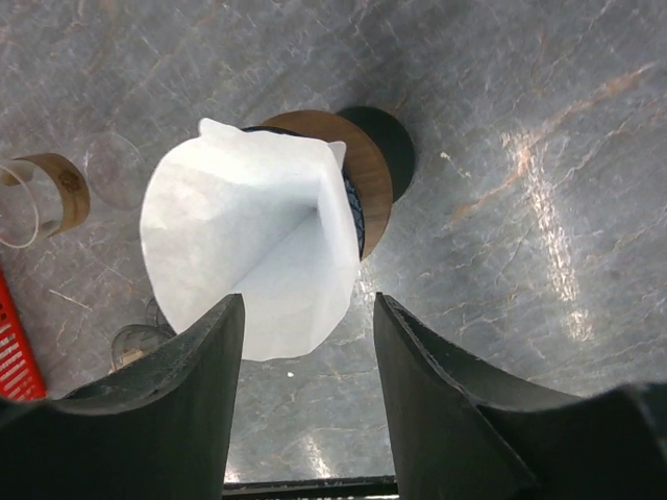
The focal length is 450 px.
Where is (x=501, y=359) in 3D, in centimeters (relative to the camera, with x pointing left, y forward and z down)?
(-15.6, 42.2, 10.2)

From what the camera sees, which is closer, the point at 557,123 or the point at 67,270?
the point at 557,123

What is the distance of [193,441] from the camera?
0.272 feet

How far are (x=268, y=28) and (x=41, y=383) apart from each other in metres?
0.596

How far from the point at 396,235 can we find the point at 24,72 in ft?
1.407

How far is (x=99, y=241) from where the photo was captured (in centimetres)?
51.5

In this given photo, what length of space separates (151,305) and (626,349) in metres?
0.486

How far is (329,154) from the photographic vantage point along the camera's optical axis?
0.175 metres

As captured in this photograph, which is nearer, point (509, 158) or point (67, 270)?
point (509, 158)

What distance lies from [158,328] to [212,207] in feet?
0.942

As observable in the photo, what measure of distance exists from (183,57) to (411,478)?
16.32 inches

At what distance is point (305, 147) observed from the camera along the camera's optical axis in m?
0.176

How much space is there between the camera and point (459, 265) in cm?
40.2

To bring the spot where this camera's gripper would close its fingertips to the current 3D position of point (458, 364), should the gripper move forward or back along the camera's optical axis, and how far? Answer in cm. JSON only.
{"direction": "back", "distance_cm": 6.1}

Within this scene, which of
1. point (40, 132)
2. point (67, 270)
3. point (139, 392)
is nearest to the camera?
point (139, 392)

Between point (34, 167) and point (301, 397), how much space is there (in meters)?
0.351

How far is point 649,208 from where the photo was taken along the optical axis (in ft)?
1.131

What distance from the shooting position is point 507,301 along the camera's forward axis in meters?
0.401

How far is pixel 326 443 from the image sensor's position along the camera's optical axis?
1.716 ft

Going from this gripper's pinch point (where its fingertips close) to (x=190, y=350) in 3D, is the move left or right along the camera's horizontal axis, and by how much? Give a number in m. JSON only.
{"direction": "left", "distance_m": 0.022}

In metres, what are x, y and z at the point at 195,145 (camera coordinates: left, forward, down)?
(0.057, 0.182, -0.043)

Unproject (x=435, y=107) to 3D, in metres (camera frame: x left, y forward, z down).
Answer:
(-0.081, 0.362, -0.114)

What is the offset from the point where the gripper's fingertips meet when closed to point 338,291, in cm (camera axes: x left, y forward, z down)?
(-1.0, 3.0, -0.2)

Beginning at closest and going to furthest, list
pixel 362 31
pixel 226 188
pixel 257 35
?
pixel 226 188 → pixel 362 31 → pixel 257 35

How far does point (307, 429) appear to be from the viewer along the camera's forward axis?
52.4 centimetres

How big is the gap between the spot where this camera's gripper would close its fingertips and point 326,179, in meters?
0.054

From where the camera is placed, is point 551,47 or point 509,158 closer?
point 551,47
